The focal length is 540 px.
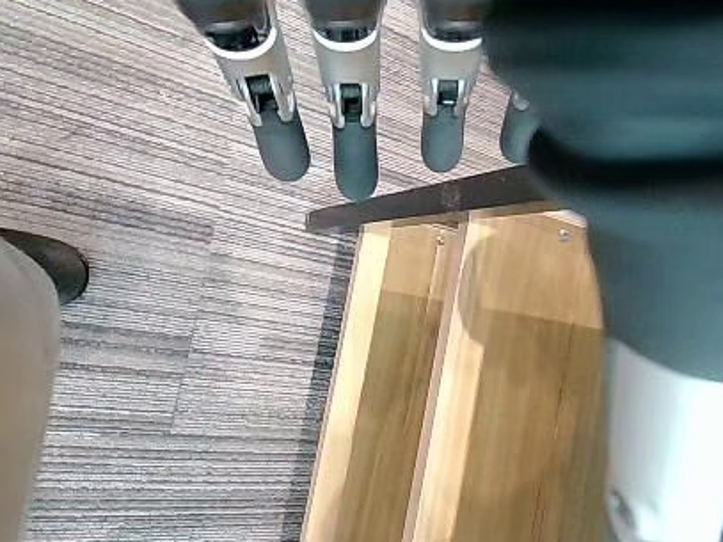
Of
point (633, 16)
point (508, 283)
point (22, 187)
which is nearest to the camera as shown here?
point (633, 16)

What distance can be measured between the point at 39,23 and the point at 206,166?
18.3 cm

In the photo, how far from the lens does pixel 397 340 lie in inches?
21.14

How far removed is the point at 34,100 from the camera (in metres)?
0.487

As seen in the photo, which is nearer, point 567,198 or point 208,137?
point 567,198

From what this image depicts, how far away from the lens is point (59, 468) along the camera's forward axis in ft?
1.668

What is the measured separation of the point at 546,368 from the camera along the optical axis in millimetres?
371

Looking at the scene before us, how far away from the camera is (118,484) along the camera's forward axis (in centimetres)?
53.1

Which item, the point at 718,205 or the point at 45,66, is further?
the point at 45,66

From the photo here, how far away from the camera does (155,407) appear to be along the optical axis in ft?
1.778

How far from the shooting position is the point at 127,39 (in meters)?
0.516

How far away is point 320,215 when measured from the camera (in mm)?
569

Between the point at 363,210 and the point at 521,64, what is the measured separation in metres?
0.424

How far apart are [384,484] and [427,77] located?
0.470m

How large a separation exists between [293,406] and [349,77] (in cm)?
51.2

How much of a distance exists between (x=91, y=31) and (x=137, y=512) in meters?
0.463

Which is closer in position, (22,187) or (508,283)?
(508,283)

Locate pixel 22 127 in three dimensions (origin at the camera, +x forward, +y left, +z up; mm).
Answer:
(483, 299, 127)

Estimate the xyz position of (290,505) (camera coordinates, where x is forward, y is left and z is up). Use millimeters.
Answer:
(611, 79, -265)

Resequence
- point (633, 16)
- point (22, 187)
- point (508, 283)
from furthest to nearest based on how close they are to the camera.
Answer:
point (22, 187), point (508, 283), point (633, 16)

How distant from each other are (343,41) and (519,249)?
267mm

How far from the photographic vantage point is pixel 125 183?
0.521 m

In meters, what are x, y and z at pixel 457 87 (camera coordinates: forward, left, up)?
(0.154, -0.028, 0.053)
